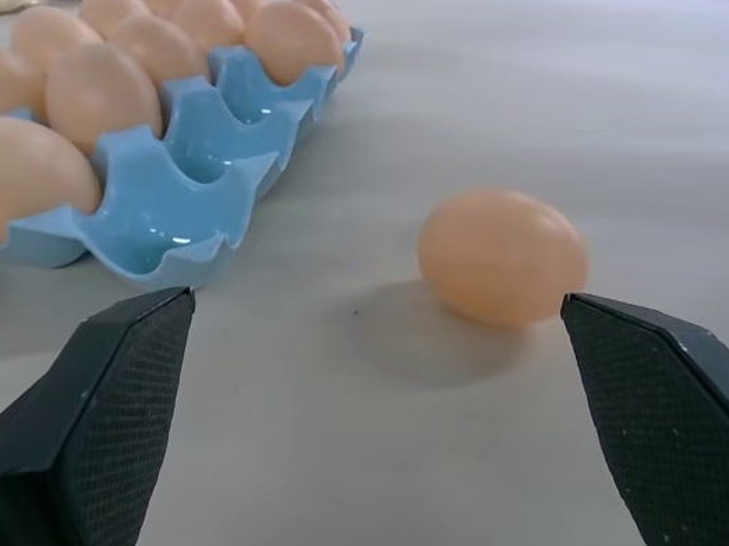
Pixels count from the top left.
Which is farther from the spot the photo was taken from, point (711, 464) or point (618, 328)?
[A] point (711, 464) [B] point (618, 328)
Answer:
B
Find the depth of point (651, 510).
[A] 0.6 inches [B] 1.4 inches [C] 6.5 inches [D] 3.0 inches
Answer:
D
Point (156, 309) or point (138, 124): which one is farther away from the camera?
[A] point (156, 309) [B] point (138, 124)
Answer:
B
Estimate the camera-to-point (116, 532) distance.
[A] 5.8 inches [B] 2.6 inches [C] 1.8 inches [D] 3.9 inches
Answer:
B
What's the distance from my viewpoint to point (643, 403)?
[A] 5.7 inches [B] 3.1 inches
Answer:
B
